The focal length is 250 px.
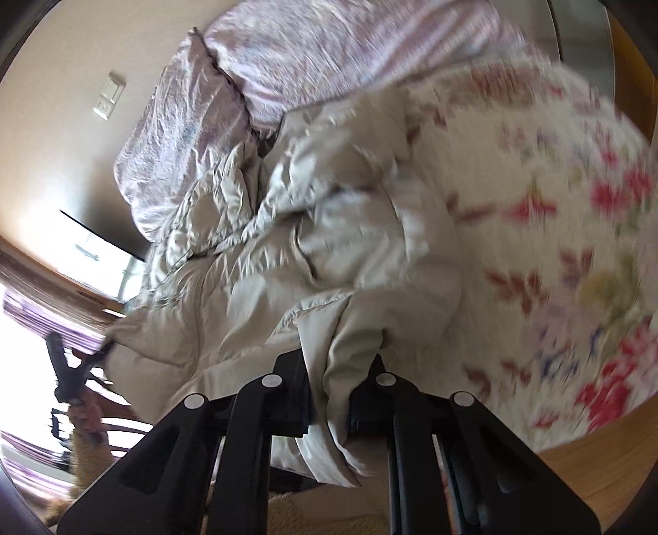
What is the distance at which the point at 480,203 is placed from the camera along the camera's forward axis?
18.5 centimetres

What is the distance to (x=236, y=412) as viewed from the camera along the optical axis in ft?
0.20

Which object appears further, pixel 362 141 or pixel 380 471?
pixel 362 141

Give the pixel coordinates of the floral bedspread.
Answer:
(576, 255)

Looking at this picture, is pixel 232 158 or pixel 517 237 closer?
pixel 517 237

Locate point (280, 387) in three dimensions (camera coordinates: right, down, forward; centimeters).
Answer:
(-1.6, 3.9, 7.6)

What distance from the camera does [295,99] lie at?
392 millimetres

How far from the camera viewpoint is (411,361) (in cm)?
16.8

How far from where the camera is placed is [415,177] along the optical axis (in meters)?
0.19

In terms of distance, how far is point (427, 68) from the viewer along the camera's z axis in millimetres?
289

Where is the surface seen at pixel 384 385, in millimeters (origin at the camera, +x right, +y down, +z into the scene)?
(19, 39, 76)

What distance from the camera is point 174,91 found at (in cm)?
40.4

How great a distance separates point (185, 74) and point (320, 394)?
65.0cm

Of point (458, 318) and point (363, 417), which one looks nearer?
point (363, 417)

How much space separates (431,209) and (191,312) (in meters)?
0.28

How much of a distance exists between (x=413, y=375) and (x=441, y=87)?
37.2cm

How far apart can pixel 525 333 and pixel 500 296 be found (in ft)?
0.11

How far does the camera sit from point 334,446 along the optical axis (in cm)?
7.6
